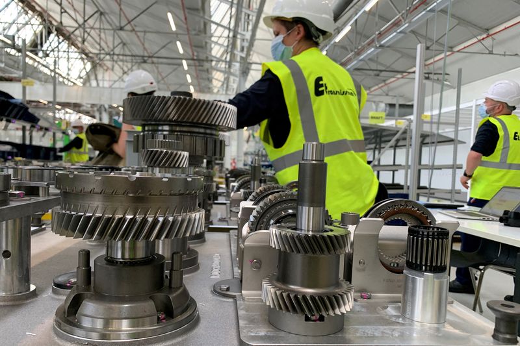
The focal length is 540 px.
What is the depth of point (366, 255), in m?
1.141
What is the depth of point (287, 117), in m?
1.919
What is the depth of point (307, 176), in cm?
93.9
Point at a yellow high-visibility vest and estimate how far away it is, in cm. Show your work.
Location: (326, 124)
Edges: (298, 54), (355, 211)
Size in the image = sqrt((355 - 298)**2 + (211 - 54)**2) = 167 px
Actual size ~ 60.3 cm
Depth = focal length * actual size / size in the image = 540 * 60.3 / 167 = 195.0 cm
